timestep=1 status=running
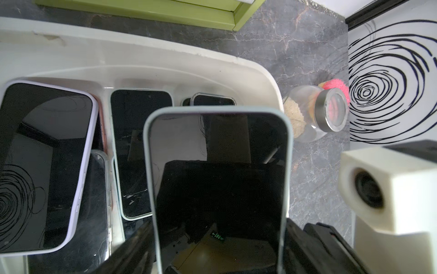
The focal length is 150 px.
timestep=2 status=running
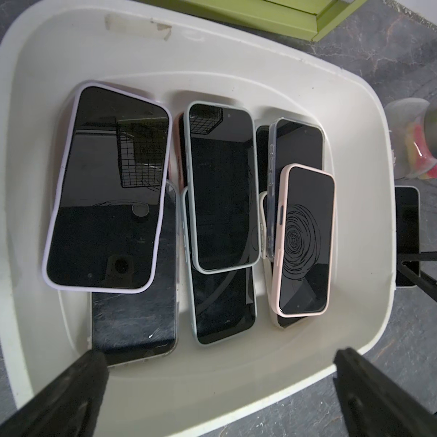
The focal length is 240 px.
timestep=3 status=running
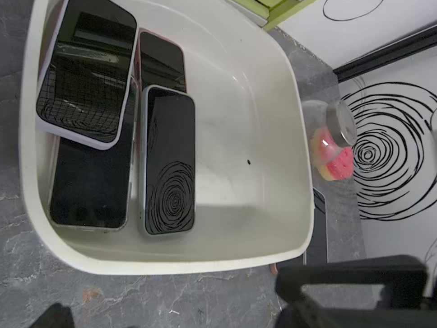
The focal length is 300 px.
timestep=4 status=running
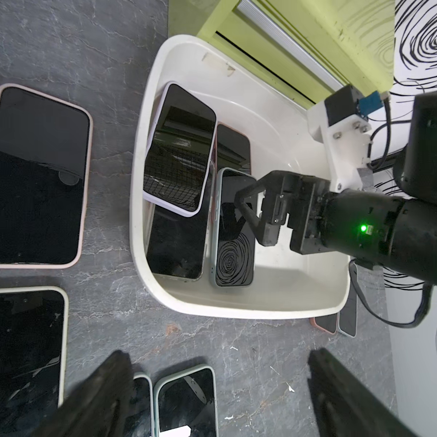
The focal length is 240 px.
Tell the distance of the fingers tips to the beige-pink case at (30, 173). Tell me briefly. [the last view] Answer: Distance is 0.222 m.
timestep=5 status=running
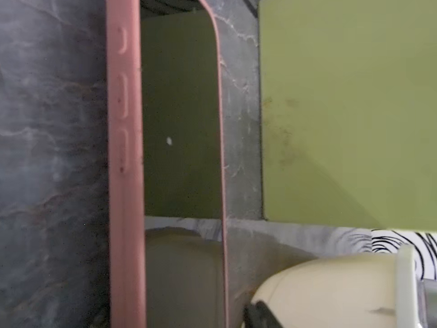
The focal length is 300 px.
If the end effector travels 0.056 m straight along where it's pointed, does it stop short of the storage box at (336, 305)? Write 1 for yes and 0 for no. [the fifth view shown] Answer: 0
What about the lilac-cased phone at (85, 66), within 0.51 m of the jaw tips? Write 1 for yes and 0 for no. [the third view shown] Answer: 1
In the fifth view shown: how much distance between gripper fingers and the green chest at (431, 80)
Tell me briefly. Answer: 0.167 m, roughly.
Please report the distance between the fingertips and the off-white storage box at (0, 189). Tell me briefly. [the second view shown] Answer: I'd put it at 0.134 m.
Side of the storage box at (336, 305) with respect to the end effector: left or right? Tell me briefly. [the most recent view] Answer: Pretty sure it's right.
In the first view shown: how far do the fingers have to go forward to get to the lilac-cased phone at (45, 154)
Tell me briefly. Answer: The lilac-cased phone at (45, 154): 0.066 m.
